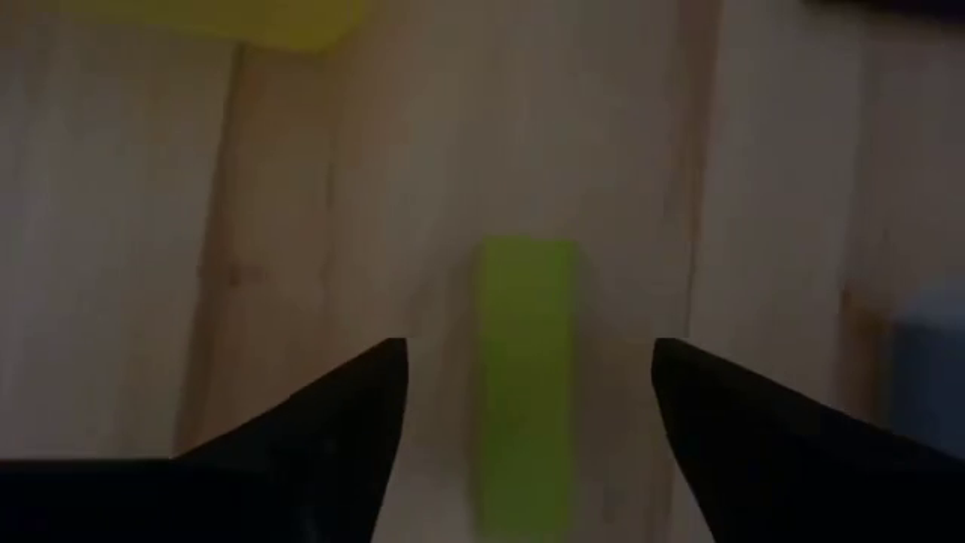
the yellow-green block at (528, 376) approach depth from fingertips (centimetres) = 2
